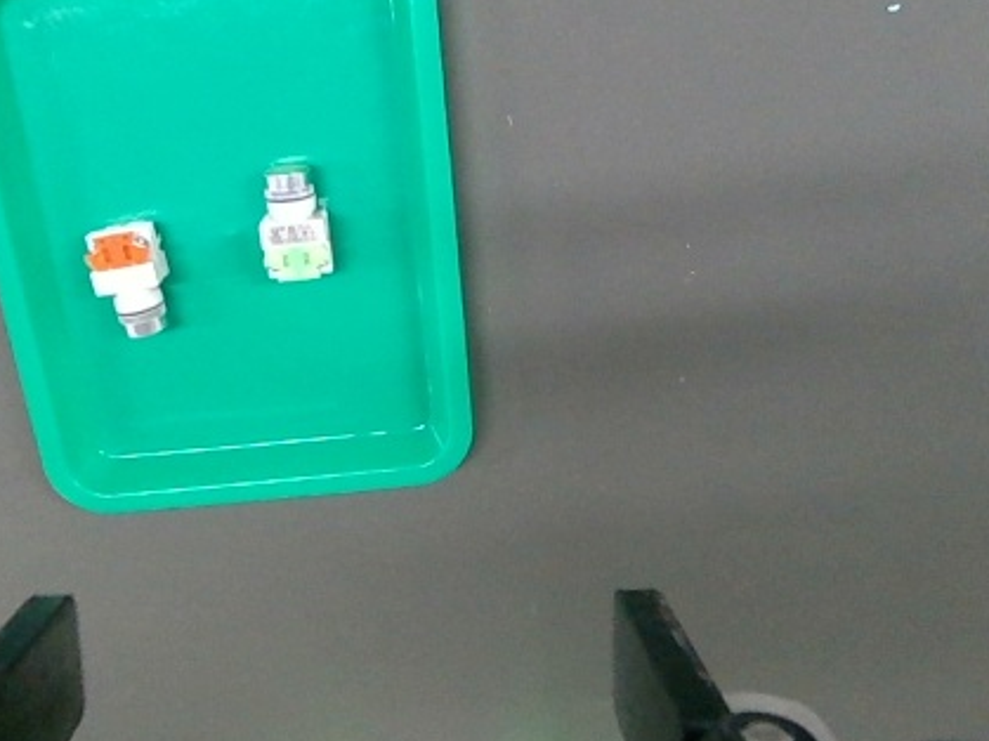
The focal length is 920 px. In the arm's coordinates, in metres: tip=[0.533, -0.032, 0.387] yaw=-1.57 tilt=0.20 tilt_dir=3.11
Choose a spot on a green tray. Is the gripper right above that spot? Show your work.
Green tray: pixel (131, 74)
Where the gripper would land: (393, 224)
Gap right in the image ≈ -0.145 m
Gap up in the image ≈ 0.089 m
Image right, in the arm's axes = (cos(yaw), sin(yaw)) = (cos(-1.57), sin(-1.57)) = (0.001, -1.000)
Image up, in the arm's axes = (-sin(yaw), cos(yaw)) = (1.000, 0.001)
Move = gap right * image right + gap up * image up = -0.145 * (0.001, -1.000) + 0.089 * (1.000, 0.001) = (0.089, 0.145) m
Target = tip + move = (0.533, -0.032) + (0.089, 0.145) = (0.622, 0.113) m
Distance to move = sqrt(0.089^2 + 0.145^2) = 0.170 m
Lined up (within 0.02 m)? 0.170 >= 0.02, so no
